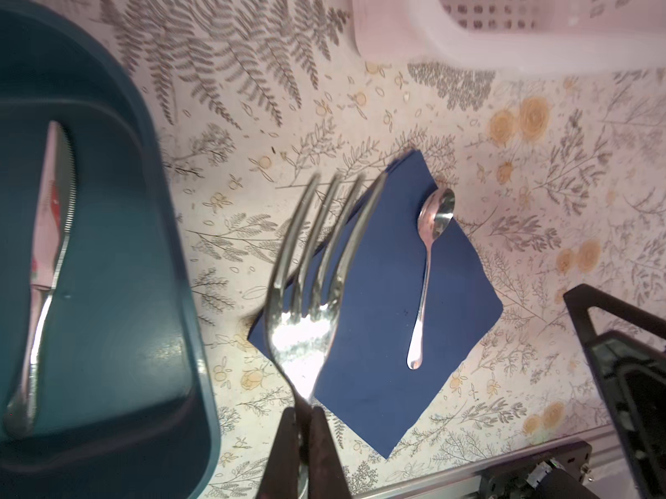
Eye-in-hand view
[INFO] straight-line distance the knife seen at x=45, y=267 to the point at x=211, y=309: 4.0 inches
[INFO] the point at x=211, y=309 depth value: 7.9 inches
[INFO] the knife seen at x=45, y=267 camera depth: 6.0 inches
[INFO] z offset the point at x=458, y=440 from the point at x=425, y=116: 3.4 inches
[INFO] depth to the spoon seen at x=428, y=277: 10.8 inches
